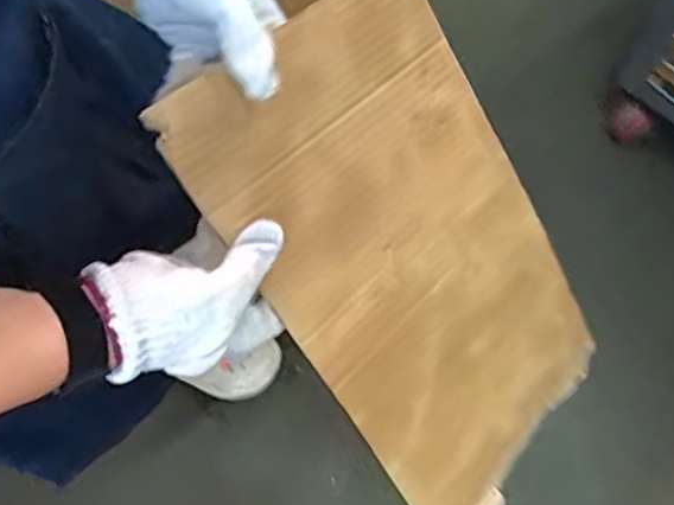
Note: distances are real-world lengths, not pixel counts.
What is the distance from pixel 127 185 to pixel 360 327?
215mm

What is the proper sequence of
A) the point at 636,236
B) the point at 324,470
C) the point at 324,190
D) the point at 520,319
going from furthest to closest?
1. the point at 636,236
2. the point at 324,470
3. the point at 520,319
4. the point at 324,190

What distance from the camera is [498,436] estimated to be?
635 millimetres

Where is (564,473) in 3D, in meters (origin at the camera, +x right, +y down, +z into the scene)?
(0.385, 0.374, 1.163)

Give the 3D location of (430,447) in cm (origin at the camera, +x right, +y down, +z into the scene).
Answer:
(7.8, 16.1, 58.1)

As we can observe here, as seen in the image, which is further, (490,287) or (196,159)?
(490,287)

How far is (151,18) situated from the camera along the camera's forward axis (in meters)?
0.477

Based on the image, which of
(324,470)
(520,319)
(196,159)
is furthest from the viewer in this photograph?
(324,470)

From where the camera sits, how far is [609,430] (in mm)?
1155

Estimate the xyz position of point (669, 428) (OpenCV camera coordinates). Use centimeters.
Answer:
(54.8, 29.1, 110.9)

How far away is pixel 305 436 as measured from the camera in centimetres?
112.5

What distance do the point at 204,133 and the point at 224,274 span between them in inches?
3.75

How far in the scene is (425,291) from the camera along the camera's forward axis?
0.564 metres

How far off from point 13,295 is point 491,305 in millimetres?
376

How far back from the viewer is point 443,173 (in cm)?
56.3

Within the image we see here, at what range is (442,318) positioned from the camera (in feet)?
1.899

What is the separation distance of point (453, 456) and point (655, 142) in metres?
0.889

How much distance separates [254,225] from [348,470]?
719mm

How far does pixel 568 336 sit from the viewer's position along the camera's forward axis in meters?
0.679

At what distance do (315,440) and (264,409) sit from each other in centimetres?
9.6

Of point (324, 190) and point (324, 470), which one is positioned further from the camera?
point (324, 470)

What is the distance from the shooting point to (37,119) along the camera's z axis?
0.420 meters

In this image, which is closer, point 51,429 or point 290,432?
point 51,429
